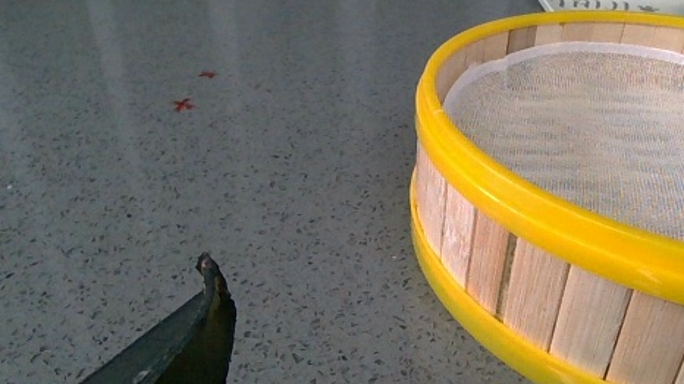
In the left-right direction, the yellow-rimmed steamer basket near (x=595, y=304) is displaced from the claw by 40 mm to the right.
The approach-axis offset between the TCP and the yellow-rimmed steamer basket near (x=595, y=304) is 48 mm.
